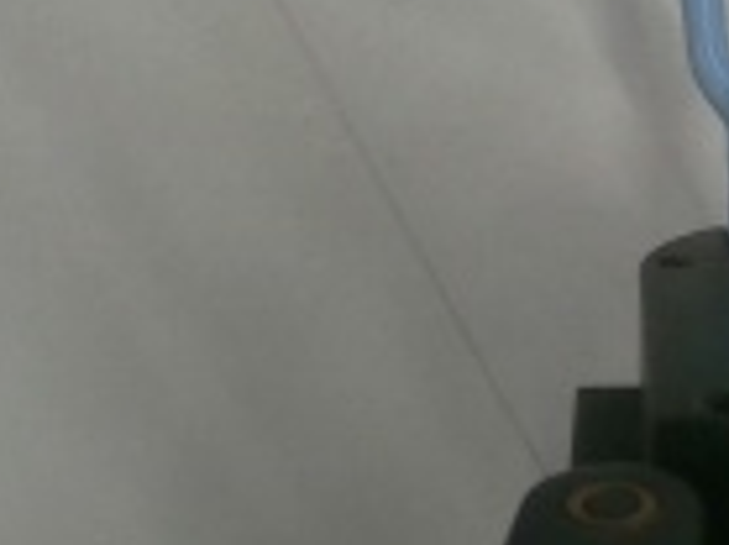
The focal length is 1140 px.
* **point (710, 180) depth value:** 12.9 centimeters
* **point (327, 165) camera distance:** 14.3 centimeters
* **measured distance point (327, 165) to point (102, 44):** 3.1 centimeters
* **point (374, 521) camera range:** 14.7 centimeters
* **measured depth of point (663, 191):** 13.1 centimeters
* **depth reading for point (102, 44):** 15.0 centimeters
